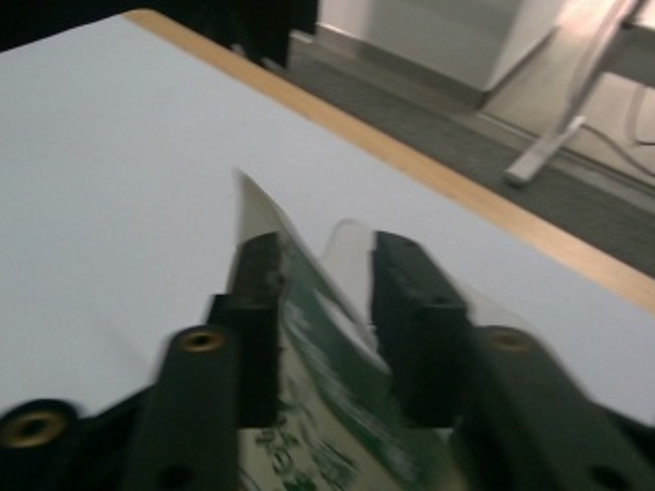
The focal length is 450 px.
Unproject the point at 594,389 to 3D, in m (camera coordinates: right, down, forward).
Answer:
(0.169, 0.092, 0.297)

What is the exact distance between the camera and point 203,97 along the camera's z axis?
452 mm

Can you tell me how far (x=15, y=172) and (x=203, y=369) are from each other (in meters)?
0.391

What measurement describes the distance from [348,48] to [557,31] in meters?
1.011

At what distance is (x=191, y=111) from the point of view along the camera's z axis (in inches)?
17.04

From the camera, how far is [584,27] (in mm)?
2152

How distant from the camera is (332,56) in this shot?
1771 mm

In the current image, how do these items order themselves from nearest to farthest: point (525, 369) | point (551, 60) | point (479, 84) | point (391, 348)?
point (525, 369) < point (391, 348) < point (479, 84) < point (551, 60)

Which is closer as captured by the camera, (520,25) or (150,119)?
(150,119)

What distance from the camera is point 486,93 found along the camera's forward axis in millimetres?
1592

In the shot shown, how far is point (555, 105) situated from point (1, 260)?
72.01 inches

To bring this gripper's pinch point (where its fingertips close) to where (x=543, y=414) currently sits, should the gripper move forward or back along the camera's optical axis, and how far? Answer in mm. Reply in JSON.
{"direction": "back", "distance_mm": 57}

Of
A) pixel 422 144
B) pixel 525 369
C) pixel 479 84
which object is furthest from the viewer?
pixel 479 84

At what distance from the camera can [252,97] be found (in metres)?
0.461

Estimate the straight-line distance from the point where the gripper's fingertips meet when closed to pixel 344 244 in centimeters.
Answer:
23.6

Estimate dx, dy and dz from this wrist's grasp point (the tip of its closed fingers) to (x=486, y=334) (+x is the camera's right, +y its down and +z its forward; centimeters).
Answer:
(2.5, 0.7, -4.2)

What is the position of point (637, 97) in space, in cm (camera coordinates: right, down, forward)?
(118.8, -57.3, 181.0)

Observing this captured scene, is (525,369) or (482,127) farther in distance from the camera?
(482,127)

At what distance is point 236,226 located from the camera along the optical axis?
34.7 cm

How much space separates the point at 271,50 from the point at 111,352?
1345 millimetres

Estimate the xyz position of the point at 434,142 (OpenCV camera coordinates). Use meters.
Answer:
(0.347, -0.338, 1.486)

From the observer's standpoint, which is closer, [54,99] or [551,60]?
[54,99]

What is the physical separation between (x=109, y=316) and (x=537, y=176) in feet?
4.634

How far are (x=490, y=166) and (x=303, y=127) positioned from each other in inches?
44.80

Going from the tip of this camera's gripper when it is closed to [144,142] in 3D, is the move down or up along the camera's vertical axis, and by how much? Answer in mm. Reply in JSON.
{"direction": "up", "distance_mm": 102}

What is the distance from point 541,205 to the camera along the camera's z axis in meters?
1.349

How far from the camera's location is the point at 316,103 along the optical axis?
1.631 feet
